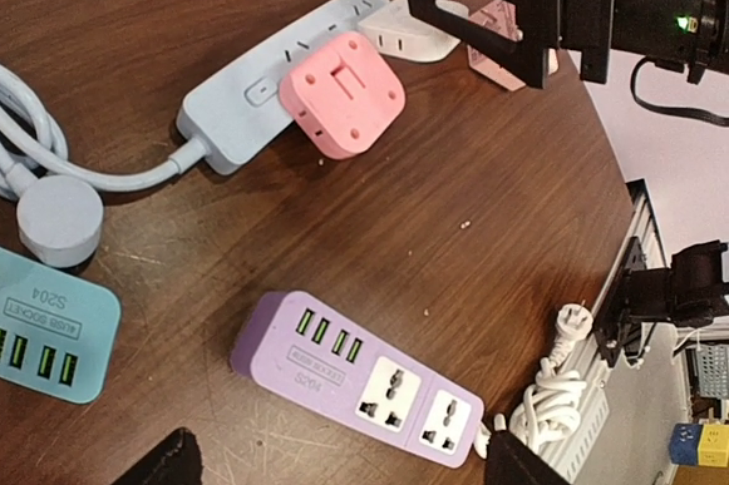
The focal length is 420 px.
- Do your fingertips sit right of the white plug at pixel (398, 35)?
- Nope
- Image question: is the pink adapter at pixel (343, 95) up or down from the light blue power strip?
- Up
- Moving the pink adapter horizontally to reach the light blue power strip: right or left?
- Left
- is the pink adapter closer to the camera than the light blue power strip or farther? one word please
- Farther
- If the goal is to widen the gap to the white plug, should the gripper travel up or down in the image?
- Down
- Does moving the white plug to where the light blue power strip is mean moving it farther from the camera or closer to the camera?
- Closer
